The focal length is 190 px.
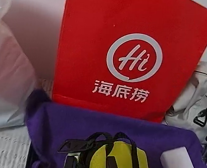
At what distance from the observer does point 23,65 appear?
0.268 meters

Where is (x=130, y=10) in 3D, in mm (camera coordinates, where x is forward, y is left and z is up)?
(237, -36, 99)

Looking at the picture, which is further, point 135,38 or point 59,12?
point 59,12

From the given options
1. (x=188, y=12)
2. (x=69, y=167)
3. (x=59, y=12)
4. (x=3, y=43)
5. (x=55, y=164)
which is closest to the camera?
(x=69, y=167)

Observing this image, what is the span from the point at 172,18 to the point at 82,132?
23.9 cm

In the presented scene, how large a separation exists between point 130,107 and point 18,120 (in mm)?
199

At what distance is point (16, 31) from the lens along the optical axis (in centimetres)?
35.4

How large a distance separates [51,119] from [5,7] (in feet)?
0.668

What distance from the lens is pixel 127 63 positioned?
285mm

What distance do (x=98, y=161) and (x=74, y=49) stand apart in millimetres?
189

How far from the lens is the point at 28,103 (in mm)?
303

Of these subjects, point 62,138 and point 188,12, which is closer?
point 188,12

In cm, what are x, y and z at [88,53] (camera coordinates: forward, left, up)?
(27.4, 2.2, 4.4)

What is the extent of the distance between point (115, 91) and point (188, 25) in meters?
0.163

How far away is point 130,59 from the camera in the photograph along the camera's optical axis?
281 mm

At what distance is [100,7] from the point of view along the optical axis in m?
0.233

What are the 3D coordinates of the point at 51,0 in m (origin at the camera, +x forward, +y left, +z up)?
(0.328, 0.094, 0.163)

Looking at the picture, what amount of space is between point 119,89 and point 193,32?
15.4 cm

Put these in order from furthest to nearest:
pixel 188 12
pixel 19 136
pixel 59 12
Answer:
pixel 59 12, pixel 19 136, pixel 188 12

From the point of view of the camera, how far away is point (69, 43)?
0.264 metres

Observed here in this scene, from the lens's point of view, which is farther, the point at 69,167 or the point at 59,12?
the point at 59,12

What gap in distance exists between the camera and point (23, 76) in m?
0.273

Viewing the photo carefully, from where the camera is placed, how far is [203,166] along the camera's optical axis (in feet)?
1.037
